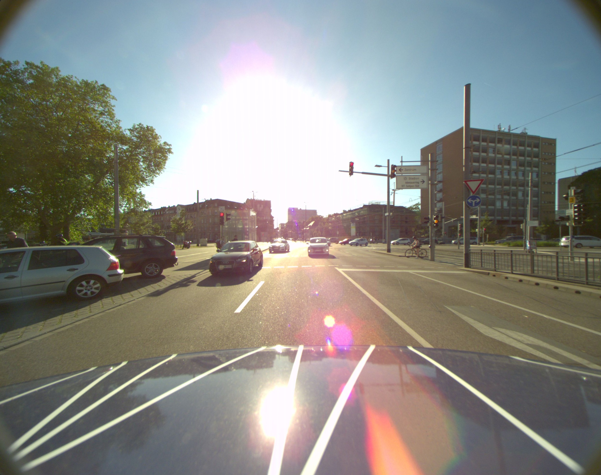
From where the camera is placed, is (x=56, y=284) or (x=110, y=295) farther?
(x=110, y=295)

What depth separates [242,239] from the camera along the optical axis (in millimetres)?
20058

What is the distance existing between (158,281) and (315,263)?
7707 mm

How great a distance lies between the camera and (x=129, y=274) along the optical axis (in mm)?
7848

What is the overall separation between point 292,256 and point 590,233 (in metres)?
95.2

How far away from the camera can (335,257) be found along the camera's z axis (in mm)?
15955

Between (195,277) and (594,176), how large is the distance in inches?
3688

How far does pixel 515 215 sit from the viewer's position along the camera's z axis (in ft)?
249

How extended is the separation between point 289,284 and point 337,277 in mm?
2009

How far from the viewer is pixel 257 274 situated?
31.1 ft

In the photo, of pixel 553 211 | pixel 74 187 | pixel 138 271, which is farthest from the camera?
pixel 553 211

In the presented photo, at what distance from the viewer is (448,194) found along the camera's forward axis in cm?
7536

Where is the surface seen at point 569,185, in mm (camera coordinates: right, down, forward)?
(78930, -16048, 62176)

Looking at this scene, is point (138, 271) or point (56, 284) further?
point (138, 271)

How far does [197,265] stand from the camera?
13090mm

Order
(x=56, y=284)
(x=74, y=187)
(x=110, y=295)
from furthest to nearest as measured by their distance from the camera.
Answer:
(x=74, y=187) > (x=110, y=295) > (x=56, y=284)

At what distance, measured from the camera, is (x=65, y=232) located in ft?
97.9

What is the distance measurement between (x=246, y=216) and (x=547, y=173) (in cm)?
11584

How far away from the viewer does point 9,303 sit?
15.0ft

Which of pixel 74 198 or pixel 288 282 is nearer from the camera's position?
pixel 288 282

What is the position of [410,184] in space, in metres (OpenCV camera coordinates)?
(6.95, -3.51, 13.44)

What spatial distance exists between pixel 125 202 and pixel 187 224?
26.4 feet

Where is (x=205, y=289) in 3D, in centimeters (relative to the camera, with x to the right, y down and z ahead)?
(-321, 165, 701)
